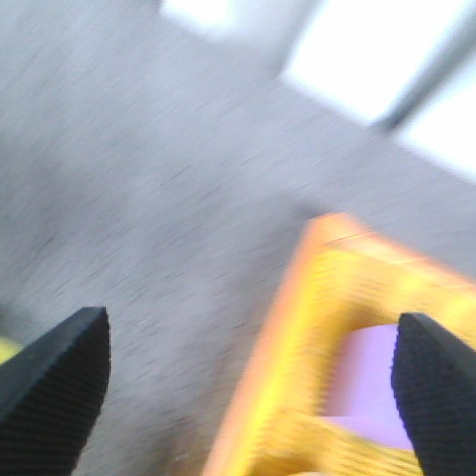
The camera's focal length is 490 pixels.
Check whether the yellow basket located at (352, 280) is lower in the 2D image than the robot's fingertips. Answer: no
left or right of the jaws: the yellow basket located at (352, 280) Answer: right
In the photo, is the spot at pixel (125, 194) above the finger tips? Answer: yes
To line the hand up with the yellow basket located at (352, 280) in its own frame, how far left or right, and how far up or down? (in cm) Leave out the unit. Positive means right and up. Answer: 6.6, -8.8
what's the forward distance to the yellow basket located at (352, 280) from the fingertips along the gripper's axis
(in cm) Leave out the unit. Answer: 21.7
